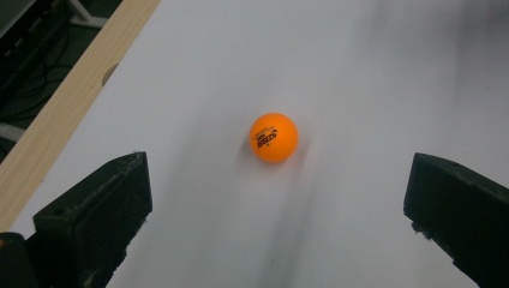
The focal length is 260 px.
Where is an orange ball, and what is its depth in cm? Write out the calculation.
Location: (273, 133)
Opposite edges: (256, 120), (291, 155)
Apparent span = √((291 − 256)² + (155 − 120)²) = 49 px
Actual span ≈ 3.9 cm
Depth = focal length × actual span ÷ apparent span = 260 × 3.9 ÷ 49 = 20.7 cm
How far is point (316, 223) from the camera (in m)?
0.204
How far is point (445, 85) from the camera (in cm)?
23.3
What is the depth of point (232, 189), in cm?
22.8
